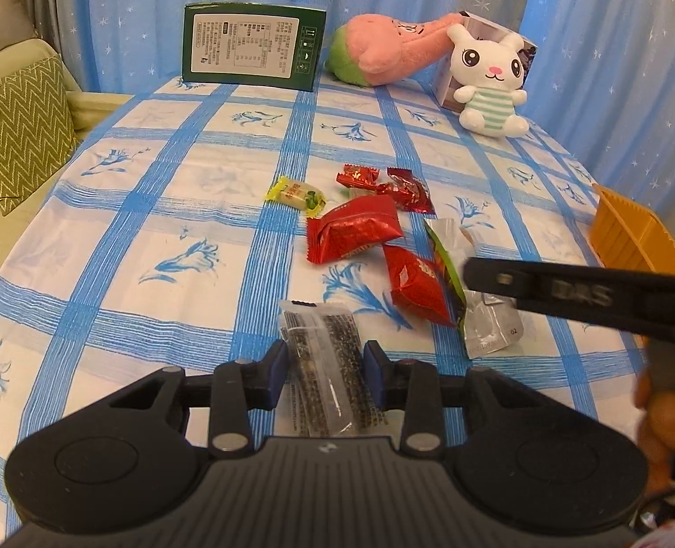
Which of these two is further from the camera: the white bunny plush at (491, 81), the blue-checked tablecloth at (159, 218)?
the white bunny plush
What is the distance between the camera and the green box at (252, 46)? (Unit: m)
0.378 metres
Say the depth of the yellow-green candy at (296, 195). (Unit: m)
0.255 metres
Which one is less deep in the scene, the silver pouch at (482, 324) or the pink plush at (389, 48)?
the silver pouch
